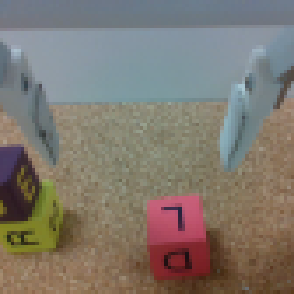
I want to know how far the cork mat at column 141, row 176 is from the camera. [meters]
0.295 m
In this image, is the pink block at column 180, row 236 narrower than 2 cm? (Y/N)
N
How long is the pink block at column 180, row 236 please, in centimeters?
4.5 cm
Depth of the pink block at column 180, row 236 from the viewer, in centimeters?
20.6 cm
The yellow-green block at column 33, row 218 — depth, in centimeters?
23.2 cm
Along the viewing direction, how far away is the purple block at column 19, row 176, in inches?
8.7 in
